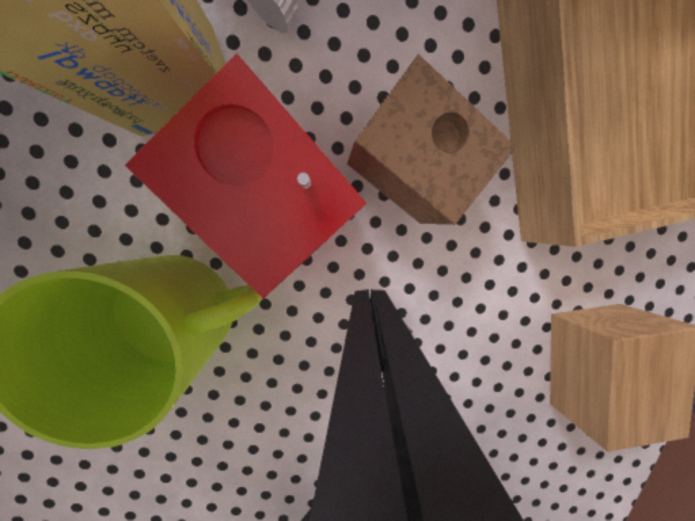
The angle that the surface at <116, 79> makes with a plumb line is 0°.
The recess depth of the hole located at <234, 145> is 3mm.
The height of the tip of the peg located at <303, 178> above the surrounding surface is 11mm.
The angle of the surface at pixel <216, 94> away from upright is 90°.
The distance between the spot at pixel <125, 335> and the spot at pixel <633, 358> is 319mm.
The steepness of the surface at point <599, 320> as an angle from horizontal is 90°.
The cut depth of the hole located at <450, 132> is 9mm.
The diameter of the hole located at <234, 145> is 29mm.
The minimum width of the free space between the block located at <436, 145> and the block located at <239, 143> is 18mm.
